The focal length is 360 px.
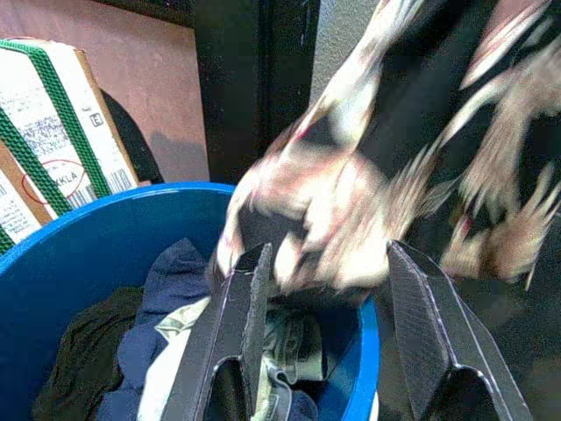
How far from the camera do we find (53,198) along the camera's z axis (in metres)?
0.35

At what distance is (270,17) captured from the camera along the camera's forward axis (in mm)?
351

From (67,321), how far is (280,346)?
20.3 centimetres

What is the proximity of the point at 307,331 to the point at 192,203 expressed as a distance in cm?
18.1

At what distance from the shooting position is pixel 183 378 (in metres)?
0.07

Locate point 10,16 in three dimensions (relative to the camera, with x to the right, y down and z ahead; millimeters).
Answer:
(-502, -350, 639)

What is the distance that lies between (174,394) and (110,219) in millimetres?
331

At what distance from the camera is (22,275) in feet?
0.95

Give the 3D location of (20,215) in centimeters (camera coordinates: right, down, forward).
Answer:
(-24.6, 0.6, 32.4)

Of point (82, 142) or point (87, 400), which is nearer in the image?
point (87, 400)

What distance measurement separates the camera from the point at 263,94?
0.40 m

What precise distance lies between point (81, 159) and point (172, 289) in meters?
0.17

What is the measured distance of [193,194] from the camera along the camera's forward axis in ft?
1.24

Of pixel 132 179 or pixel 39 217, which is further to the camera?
pixel 132 179

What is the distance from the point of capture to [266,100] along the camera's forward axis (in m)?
0.40

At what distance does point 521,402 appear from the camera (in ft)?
0.20

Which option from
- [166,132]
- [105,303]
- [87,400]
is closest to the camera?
[87,400]
